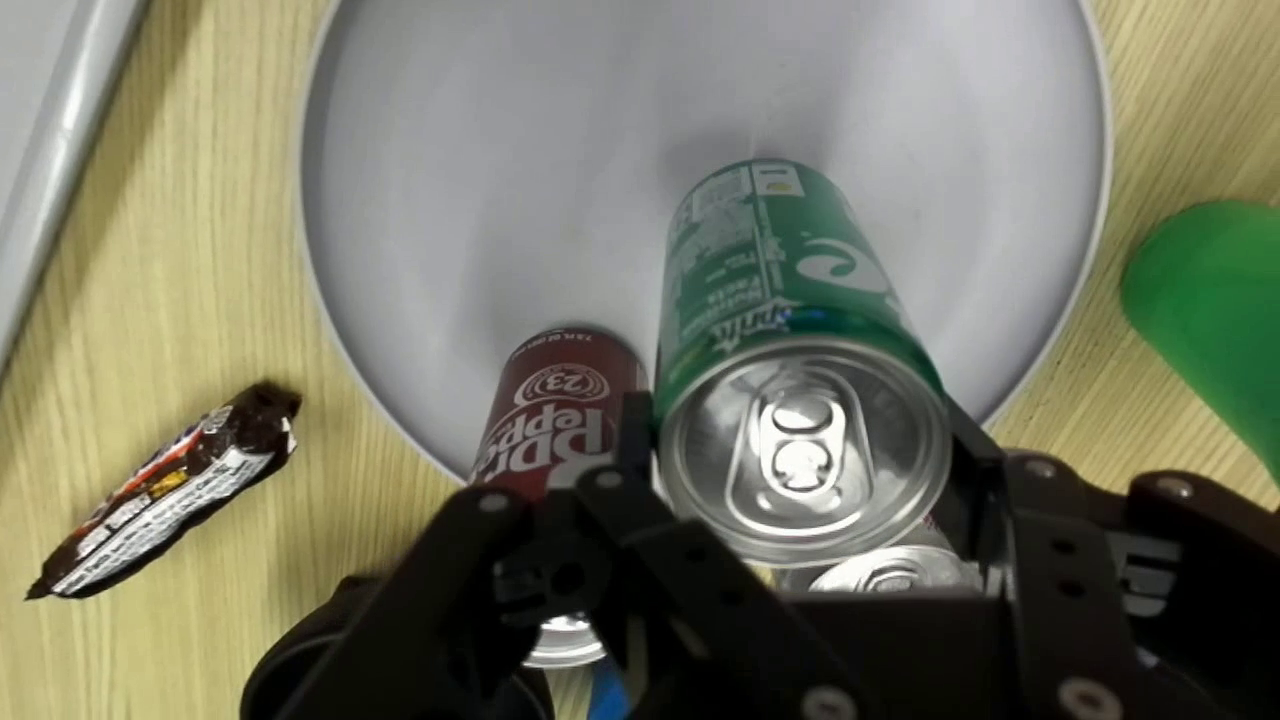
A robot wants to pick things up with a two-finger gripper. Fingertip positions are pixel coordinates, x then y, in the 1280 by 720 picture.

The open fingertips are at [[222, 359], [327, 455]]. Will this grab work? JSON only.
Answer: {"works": false, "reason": "off_balance"}

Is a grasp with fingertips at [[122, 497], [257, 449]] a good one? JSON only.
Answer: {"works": false, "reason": "too_narrow"}

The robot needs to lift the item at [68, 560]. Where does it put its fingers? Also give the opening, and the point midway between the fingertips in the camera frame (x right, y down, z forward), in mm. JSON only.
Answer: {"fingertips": [[120, 442], [228, 523]], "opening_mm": 52, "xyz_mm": [-191, 54, 296]}

